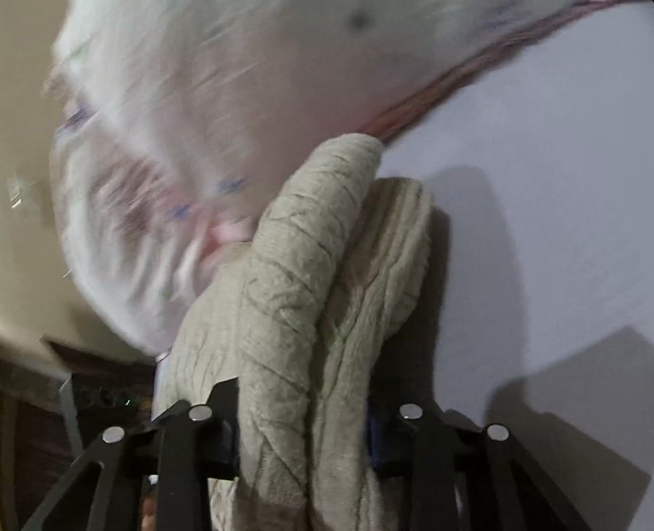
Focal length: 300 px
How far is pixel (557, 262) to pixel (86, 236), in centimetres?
48.9

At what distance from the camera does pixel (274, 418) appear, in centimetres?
7.1

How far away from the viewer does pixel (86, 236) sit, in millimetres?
322

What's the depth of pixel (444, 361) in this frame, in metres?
0.108

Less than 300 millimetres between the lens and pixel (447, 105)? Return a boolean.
True

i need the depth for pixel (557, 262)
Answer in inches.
3.2

